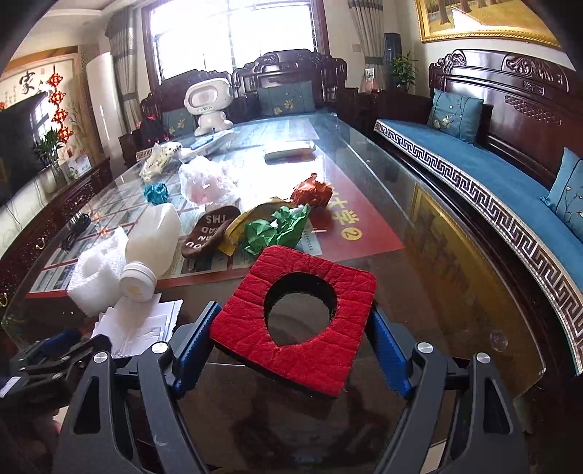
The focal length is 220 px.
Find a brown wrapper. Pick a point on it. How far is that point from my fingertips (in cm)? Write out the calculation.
Where the fingertips would meet: pixel (292, 306), depth ≈ 12.9 cm
Brown wrapper: pixel (310, 191), depth ≈ 27.8 cm
Ahead = object depth - fingertip depth = 27.8 - 12.9 = 14.9 cm
Right of the fingertips ≈ 2.5 cm
Down from the fingertips ≈ -10.4 cm
Total distance = √(ahead² + right² + down²) = √(14.9² + 2.5² + (-10.4)²) = 18.3 cm
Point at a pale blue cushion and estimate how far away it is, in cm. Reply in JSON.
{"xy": [456, 114], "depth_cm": 93.2}
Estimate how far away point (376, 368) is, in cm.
13.6
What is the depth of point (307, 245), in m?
0.250
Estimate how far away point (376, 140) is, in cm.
137.1
